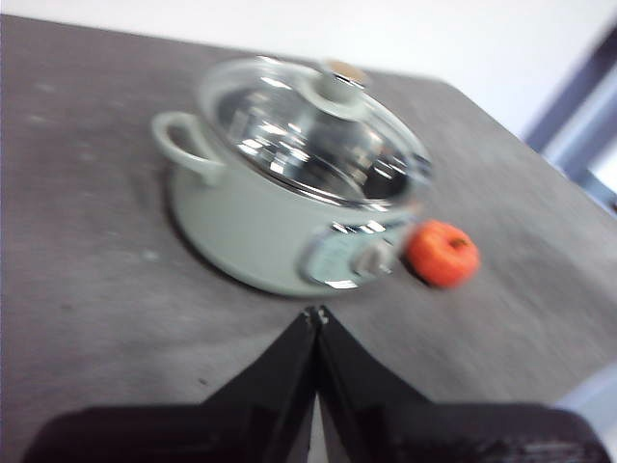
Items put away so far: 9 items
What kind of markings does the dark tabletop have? Faint, lighter blotches
What's the camera depth reading for the surface at (x=268, y=41), in centimetres? Maybe 89.1 centimeters.
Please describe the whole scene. A pale green pot with a clear lid sits on a dark grey surface, with a small orange-red, rounded object beside it. Dark gripper fingers reach in from the bottom of the view, and the background is pale and blurry.
For the pot located at (x=251, y=231) and the surface at (x=450, y=102), whose distance to the camera is larger? That's the surface at (x=450, y=102).
If I'm looking through this camera, how far away is the pumpkin located at (x=442, y=254), in centimetres? The camera is 50.3 centimeters from the pumpkin located at (x=442, y=254).
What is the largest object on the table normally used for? Cooking food
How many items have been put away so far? So far, 9 items have been put away.
